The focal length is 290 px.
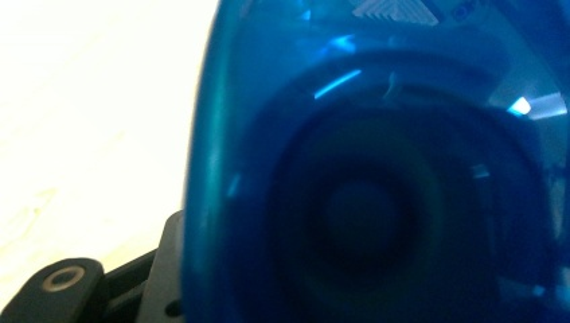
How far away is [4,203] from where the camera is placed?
237 millimetres

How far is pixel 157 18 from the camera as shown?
0.885 ft

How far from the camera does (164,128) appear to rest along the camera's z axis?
24.5 centimetres

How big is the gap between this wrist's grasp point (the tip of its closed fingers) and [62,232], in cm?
22.5

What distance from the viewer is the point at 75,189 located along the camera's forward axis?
23.7 cm

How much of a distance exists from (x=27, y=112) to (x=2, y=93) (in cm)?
3.2

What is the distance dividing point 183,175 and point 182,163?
0.41 inches

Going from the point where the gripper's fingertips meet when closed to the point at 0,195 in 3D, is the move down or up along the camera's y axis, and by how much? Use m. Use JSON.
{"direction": "down", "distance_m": 0.020}

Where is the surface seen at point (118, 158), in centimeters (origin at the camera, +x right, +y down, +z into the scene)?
(-13.8, -0.3, 24.1)

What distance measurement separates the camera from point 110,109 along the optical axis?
9.89 inches

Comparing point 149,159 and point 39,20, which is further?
point 39,20

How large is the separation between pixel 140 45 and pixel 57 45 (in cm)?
7.9

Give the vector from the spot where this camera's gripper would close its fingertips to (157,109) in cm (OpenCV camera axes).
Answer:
(-11.9, -5.2, 13.6)

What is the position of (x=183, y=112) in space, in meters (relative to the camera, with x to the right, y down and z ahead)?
(-0.087, -0.042, 0.248)

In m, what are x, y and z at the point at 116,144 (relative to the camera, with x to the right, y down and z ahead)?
(-0.142, -0.015, 0.244)

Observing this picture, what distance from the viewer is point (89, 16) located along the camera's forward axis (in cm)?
27.3

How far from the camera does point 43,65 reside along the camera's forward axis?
26.4cm

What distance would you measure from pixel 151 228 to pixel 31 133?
138 mm

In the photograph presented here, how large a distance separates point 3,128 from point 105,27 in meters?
0.12

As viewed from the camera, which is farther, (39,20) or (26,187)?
(39,20)

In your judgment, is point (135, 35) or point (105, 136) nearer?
point (105, 136)

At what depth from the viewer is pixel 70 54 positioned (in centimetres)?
26.5

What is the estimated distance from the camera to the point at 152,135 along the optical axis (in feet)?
0.80
